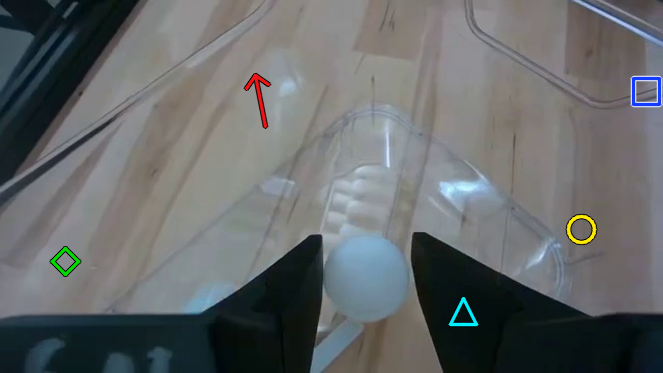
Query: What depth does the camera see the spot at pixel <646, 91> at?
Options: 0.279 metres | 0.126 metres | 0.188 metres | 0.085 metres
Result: 0.188 metres
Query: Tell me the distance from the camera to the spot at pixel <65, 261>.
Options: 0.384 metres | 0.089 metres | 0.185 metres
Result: 0.185 metres
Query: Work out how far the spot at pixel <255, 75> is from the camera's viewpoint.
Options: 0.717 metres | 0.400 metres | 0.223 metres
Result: 0.223 metres
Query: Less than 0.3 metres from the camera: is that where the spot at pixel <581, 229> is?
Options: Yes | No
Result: Yes
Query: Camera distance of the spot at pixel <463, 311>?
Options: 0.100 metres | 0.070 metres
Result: 0.070 metres
